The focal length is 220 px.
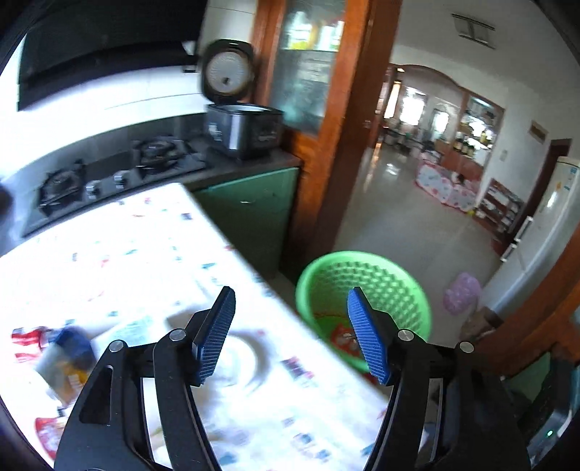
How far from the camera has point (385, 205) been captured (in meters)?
2.444

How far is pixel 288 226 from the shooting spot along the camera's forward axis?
3.722 feet

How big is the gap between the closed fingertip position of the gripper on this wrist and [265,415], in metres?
0.186

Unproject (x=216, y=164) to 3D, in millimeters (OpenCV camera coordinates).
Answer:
(-267, -243, 730)

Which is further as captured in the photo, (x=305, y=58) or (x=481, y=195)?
(x=481, y=195)

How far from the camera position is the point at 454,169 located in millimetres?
3363

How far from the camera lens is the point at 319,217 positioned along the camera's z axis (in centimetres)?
101.3

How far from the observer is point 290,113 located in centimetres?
94.3

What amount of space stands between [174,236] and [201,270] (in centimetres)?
10.8

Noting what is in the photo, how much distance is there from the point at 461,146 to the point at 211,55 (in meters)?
4.590

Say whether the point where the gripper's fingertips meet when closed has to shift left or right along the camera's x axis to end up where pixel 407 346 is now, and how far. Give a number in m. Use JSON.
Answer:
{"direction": "right", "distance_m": 0.041}

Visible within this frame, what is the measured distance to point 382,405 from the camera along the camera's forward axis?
8.26 inches

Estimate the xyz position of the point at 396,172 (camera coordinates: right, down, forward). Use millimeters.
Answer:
(1839, -1084, 3541)

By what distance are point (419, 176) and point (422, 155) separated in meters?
1.734

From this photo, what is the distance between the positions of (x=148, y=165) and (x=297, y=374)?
781 millimetres

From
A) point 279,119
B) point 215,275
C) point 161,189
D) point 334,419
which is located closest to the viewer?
point 334,419

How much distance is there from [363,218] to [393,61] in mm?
3910

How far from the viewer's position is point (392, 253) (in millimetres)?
1752

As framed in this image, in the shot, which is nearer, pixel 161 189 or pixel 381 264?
pixel 381 264

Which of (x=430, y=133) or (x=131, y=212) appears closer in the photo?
(x=131, y=212)

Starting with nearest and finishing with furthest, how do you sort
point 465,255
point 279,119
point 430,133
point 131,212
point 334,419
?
point 334,419 → point 131,212 → point 279,119 → point 465,255 → point 430,133

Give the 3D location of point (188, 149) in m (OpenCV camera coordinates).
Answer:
(-0.428, -0.350, 0.807)

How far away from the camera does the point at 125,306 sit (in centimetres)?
25.7

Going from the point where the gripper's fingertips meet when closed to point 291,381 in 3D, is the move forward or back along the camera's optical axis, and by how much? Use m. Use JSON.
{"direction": "forward", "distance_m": 0.102}

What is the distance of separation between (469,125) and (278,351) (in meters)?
4.916

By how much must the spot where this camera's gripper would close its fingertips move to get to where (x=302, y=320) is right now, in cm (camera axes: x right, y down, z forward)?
(1.6, 9.8, 19.6)

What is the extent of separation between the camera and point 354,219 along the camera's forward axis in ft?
6.771
